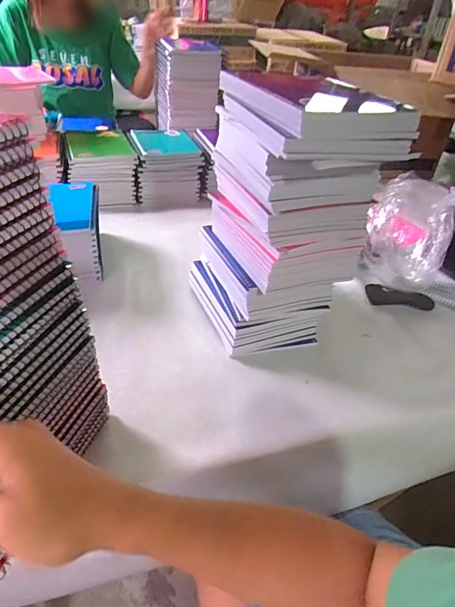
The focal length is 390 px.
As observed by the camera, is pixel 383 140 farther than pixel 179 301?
No

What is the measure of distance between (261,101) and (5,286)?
0.990 feet

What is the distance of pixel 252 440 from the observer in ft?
1.57

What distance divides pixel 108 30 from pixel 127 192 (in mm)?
758

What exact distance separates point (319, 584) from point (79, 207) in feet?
2.13

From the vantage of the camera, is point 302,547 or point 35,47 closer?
point 302,547

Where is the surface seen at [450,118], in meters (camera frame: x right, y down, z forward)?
(0.613, -0.507, 1.080)

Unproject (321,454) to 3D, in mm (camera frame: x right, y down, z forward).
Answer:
(120, 193, 502)

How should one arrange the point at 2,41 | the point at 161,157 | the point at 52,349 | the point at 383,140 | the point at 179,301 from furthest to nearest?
the point at 2,41 → the point at 161,157 → the point at 179,301 → the point at 383,140 → the point at 52,349

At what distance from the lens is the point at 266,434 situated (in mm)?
490

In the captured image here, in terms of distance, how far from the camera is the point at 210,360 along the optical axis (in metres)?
0.58

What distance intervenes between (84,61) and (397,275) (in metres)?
1.27

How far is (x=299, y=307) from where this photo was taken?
61.0 cm

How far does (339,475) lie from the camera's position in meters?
0.52

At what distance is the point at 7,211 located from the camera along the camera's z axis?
0.27 m

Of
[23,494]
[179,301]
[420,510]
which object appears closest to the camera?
[23,494]

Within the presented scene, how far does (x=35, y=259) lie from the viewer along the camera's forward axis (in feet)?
1.00

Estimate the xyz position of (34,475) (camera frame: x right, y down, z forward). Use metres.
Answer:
(-0.098, 0.087, 0.200)

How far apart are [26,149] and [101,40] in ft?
4.42

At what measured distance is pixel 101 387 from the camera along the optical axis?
0.46m

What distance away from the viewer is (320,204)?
579 mm

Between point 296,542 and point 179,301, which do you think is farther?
point 179,301

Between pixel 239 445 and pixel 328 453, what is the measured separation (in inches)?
4.86
